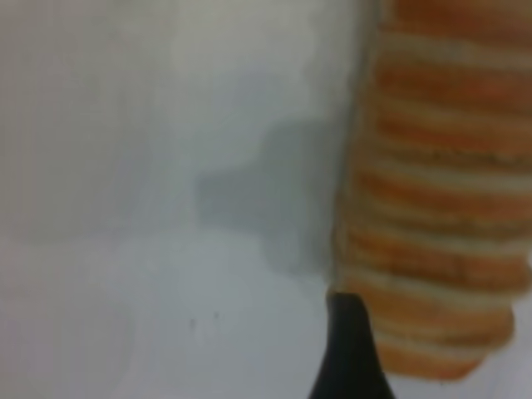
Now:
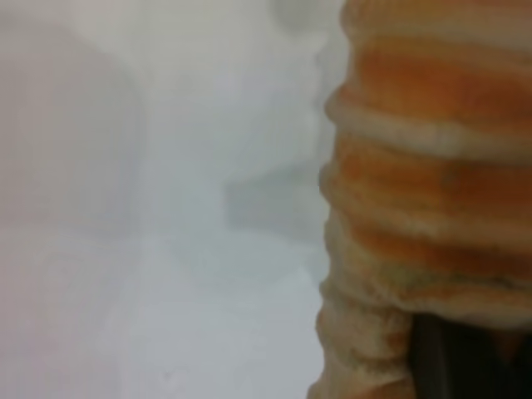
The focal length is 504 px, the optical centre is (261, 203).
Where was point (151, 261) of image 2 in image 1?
[170, 186]
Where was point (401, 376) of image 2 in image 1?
moved
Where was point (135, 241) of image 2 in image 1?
[150, 160]
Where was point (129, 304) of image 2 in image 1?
[141, 241]
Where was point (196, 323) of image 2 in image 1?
[224, 264]
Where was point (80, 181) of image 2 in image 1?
[76, 77]
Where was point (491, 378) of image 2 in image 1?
on the gripper
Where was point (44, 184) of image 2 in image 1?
[28, 81]
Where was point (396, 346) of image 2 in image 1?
moved
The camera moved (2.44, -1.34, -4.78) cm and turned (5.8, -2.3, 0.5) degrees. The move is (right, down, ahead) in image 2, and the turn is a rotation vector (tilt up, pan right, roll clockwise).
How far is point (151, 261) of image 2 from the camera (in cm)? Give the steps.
In image 1: (170, 186)
Lens distortion: small
Corrected for the turn = (170, 186) rotated by (-5.8, 2.3, -0.5) degrees = (191, 238)
Shift in x = 191 - 151 = 40 px
Pixels from centre = 191 - 261 = -70 px
Depth = (focal length × move right - pixels from centre × move ahead) / shift = (504 × 2.44 - (-70) × (-4.78)) / 40 = (1229.76 - 334.6) / 40 = 895.16 / 40 = 22.4 cm
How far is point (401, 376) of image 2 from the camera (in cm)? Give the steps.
In image 1: it moved, so can't triangulate
Depth ≈ 10.0 cm
